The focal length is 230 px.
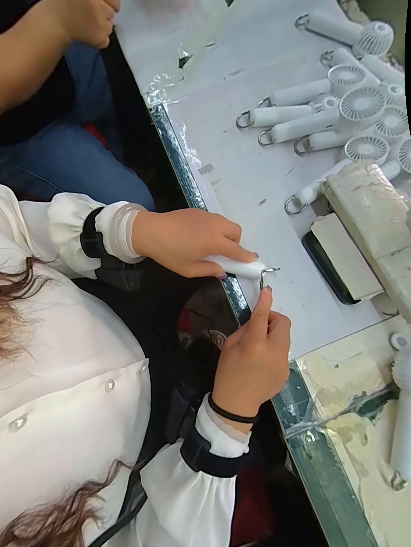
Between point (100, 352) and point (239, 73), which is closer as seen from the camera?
point (100, 352)

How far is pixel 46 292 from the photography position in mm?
202

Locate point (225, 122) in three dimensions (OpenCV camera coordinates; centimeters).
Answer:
(3.3, -25.2, 38.2)

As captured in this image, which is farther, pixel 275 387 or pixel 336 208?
pixel 336 208

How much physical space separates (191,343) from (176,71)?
666 mm

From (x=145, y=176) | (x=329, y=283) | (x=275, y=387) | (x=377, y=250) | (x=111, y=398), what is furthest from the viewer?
(x=145, y=176)

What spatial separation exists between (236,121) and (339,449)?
0.50 metres

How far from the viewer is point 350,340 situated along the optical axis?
0.31 metres

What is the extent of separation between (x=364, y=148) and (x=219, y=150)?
0.21 meters

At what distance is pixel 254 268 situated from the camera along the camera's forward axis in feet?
1.01

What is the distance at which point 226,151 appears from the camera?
1.213 ft

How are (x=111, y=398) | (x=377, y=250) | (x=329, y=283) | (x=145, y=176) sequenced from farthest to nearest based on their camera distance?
(x=145, y=176) > (x=329, y=283) > (x=377, y=250) > (x=111, y=398)

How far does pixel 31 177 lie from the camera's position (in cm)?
52.5

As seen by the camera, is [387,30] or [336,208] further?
[387,30]

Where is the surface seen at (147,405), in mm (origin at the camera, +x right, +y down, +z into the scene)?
(-76, 174, 301)

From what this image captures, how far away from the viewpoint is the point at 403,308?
280 millimetres

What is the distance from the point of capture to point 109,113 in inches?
27.85

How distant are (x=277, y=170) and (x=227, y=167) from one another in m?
0.08

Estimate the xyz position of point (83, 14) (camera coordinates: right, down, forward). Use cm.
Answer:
(-19.1, -40.5, 35.9)

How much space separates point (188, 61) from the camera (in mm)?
408

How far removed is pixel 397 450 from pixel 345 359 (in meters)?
0.11

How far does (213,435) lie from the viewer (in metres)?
0.24

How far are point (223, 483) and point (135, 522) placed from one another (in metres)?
0.11
